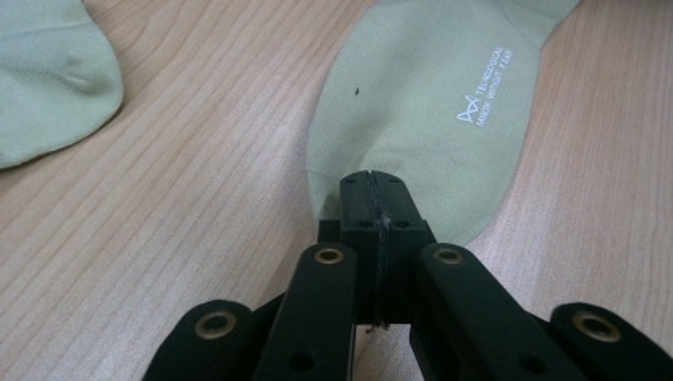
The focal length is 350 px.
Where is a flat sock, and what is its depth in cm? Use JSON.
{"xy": [413, 111], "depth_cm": 11.7}
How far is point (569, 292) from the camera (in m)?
0.106
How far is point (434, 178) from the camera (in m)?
0.104
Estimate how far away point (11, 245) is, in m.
0.106
